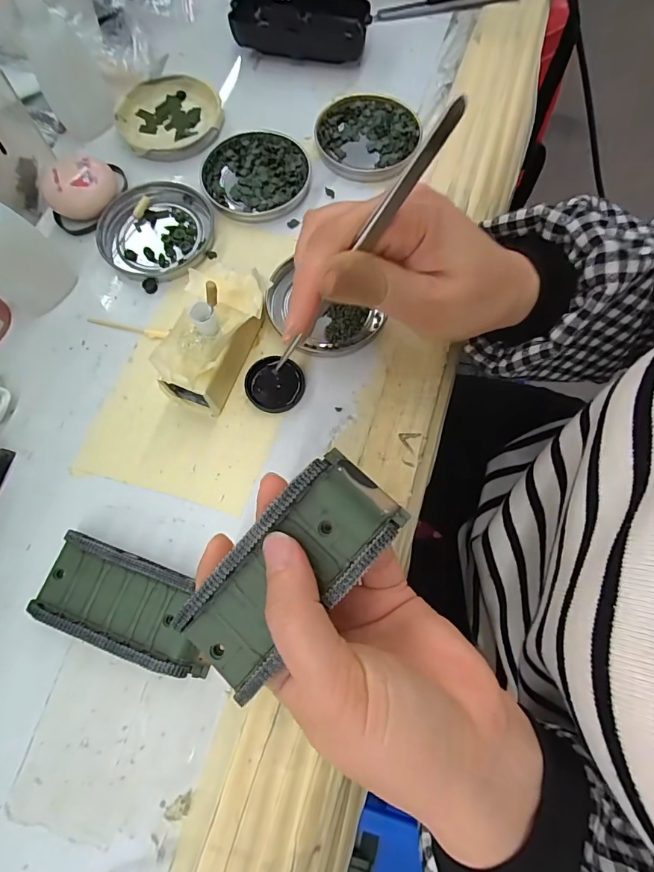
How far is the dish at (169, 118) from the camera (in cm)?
33.0
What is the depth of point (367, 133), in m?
0.32
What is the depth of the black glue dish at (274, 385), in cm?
26.1
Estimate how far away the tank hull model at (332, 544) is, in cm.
16.6
